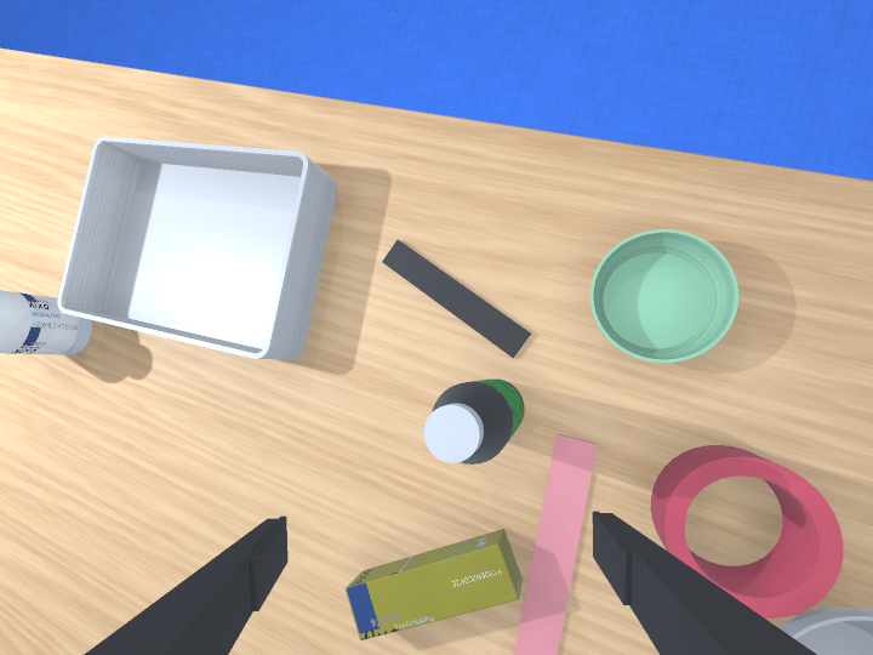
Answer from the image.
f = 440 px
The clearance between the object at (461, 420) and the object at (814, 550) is 0.111 metres.
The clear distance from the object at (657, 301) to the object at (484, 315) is 0.054 metres.
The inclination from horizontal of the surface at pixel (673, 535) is 0°.
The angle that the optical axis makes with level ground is 74°.
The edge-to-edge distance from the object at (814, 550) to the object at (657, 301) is 0.068 metres.
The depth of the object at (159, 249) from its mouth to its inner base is 0.050 metres.
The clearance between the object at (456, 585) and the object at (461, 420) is 0.075 metres.
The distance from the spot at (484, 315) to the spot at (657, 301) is 0.140 metres.
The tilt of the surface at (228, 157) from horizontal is 90°.
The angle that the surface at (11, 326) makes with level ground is 90°.
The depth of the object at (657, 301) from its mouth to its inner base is 0.026 metres.
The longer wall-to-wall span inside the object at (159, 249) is 0.256 metres.
